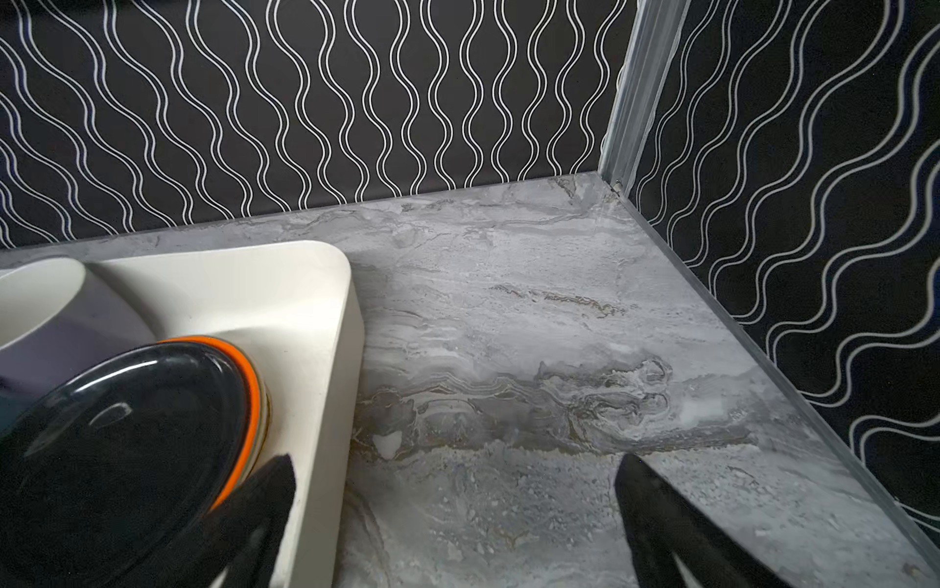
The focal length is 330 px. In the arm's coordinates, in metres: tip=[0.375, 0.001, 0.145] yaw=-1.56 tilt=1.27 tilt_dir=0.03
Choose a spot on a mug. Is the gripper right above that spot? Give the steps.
Mug: at (70, 323)
Where the gripper would land: (465, 561)
Offset right in the image: about -0.265 m
Offset up in the image: about 0.114 m
Image right, in the arm's axes = (cos(yaw), sin(yaw)) = (cos(-1.56), sin(-1.56)) = (0.011, -1.000)
Image up, in the arm's axes = (-sin(yaw), cos(yaw)) = (1.000, 0.011)
Move = offset right * image right + offset up * image up = -0.265 * (0.011, -1.000) + 0.114 * (1.000, 0.011) = (0.111, 0.266) m
New position = tip + move = (0.375, 0.001) + (0.111, 0.266) = (0.486, 0.267) m
Distance to move = sqrt(0.111^2 + 0.266^2) = 0.288 m
Lined up (within 0.02 m)? 0.288 >= 0.02, so no
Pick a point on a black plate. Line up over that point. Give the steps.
Black plate: at (119, 456)
Where the gripper would land: (465, 561)
Offset right in the image: about -0.216 m
Offset up in the image: about 0.047 m
Image right, in the arm's axes = (cos(yaw), sin(yaw)) = (cos(-1.56), sin(-1.56)) = (0.011, -1.000)
Image up, in the arm's axes = (-sin(yaw), cos(yaw)) = (1.000, 0.011)
Move = offset right * image right + offset up * image up = -0.216 * (0.011, -1.000) + 0.047 * (1.000, 0.011) = (0.045, 0.217) m
New position = tip + move = (0.375, 0.001) + (0.045, 0.217) = (0.420, 0.218) m
Distance to move = sqrt(0.045^2 + 0.217^2) = 0.222 m
Already lined up (within 0.02 m)? 0.222 >= 0.02, so no
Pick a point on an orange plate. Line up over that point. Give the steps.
Orange plate: at (217, 344)
Where the gripper would land: (465, 561)
Offset right in the image: about -0.180 m
Offset up in the image: about 0.117 m
Image right, in the arm's axes = (cos(yaw), sin(yaw)) = (cos(-1.56), sin(-1.56)) = (0.011, -1.000)
Image up, in the arm's axes = (-sin(yaw), cos(yaw)) = (1.000, 0.011)
Move = offset right * image right + offset up * image up = -0.180 * (0.011, -1.000) + 0.117 * (1.000, 0.011) = (0.115, 0.181) m
New position = tip + move = (0.375, 0.001) + (0.115, 0.181) = (0.490, 0.182) m
Distance to move = sqrt(0.115^2 + 0.181^2) = 0.214 m
Already lined up (within 0.02 m)? 0.214 >= 0.02, so no
